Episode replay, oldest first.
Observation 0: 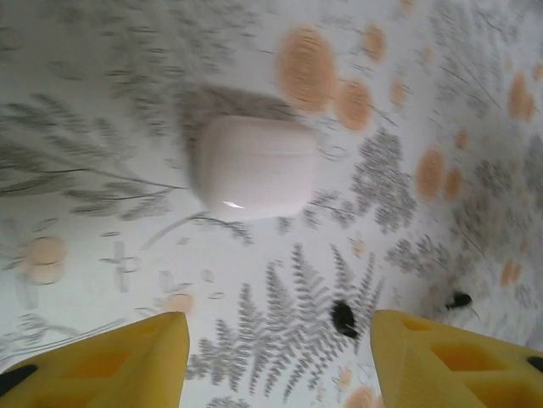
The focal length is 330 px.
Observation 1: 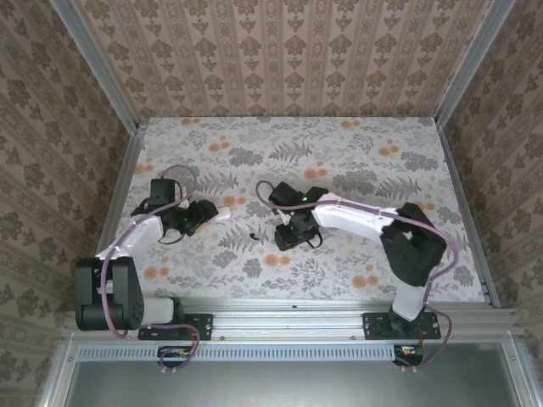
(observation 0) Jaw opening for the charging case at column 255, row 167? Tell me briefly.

Around 5.7 centimetres, I'd say.

